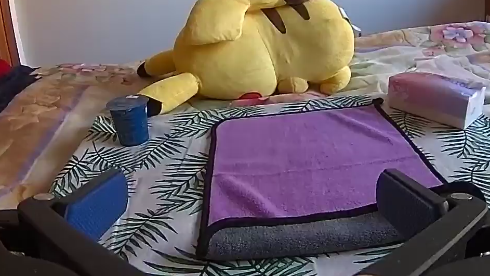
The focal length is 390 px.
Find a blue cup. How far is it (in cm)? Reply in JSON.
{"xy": [129, 121], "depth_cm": 55.8}
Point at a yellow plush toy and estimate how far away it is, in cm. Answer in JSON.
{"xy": [262, 45], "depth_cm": 77.1}
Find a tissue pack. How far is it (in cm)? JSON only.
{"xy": [438, 100], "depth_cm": 55.8}
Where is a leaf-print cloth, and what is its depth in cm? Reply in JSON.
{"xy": [158, 180], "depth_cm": 47.5}
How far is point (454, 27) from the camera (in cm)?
108.1
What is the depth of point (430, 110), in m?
0.573
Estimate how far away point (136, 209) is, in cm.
41.9
